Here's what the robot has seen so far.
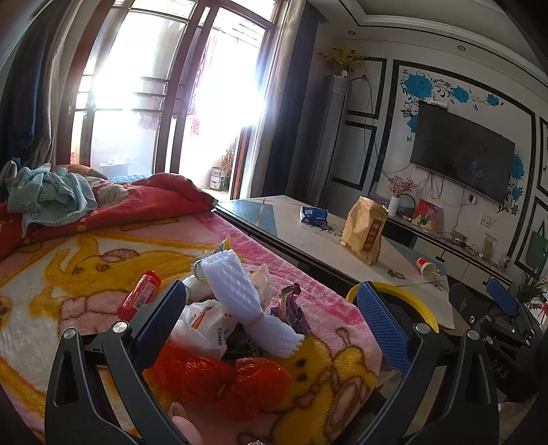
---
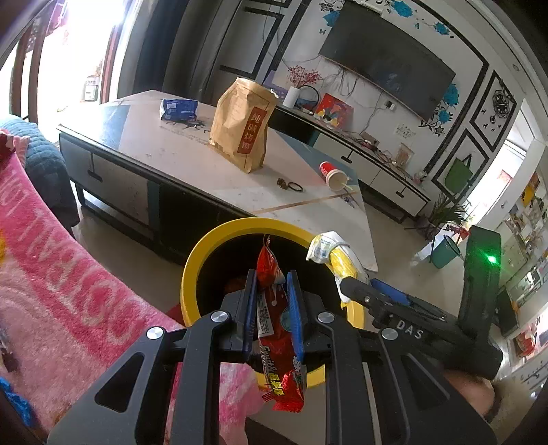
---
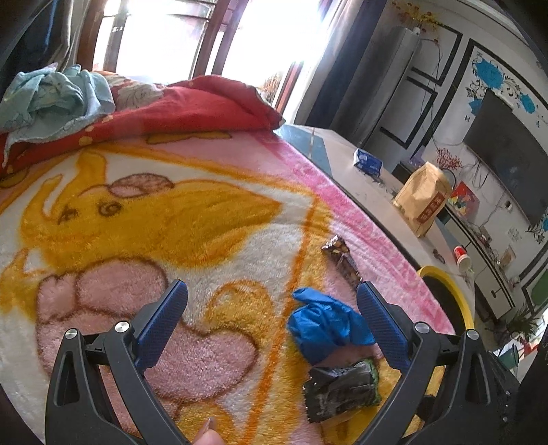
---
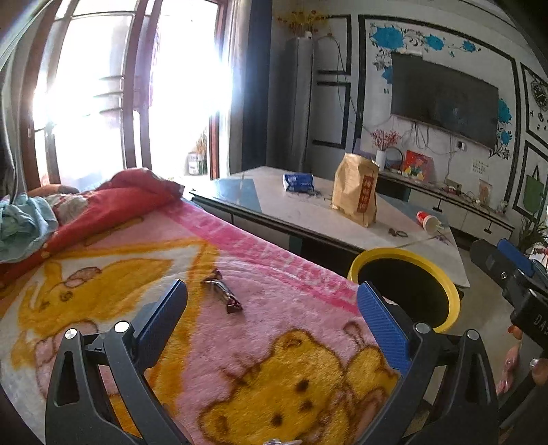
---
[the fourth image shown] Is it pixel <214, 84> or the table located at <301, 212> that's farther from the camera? pixel <214, 84>
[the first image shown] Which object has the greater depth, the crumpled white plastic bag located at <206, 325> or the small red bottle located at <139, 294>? the small red bottle
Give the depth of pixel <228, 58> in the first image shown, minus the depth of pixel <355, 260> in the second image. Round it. 173 centimeters
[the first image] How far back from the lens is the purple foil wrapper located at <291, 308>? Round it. 28 centimeters
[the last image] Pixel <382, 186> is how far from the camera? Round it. 174 centimeters
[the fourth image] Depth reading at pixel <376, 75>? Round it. 165 centimeters
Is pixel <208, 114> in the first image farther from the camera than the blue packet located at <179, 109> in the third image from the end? yes
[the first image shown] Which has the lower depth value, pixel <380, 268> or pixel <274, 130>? pixel <380, 268>
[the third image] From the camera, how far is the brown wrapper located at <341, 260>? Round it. 22 centimeters
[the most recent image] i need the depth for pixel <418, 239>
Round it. 69 centimeters
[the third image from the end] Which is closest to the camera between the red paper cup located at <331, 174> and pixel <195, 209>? pixel <195, 209>
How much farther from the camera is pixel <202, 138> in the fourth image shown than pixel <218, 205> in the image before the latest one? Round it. 244 centimeters
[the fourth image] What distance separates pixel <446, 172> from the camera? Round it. 159 centimeters
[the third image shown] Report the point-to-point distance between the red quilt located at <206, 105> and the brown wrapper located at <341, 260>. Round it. 37 centimeters
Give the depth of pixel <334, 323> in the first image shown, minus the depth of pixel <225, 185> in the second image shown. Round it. -23 centimeters
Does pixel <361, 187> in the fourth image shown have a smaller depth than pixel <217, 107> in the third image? no
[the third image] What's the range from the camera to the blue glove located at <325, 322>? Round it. 14 centimeters
